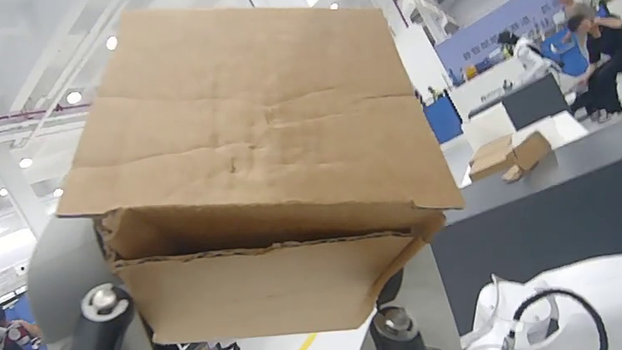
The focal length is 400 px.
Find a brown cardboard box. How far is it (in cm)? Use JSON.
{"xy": [257, 167], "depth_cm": 9.0}
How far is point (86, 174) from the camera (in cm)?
8.8
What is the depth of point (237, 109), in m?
0.101
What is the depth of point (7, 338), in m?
3.111
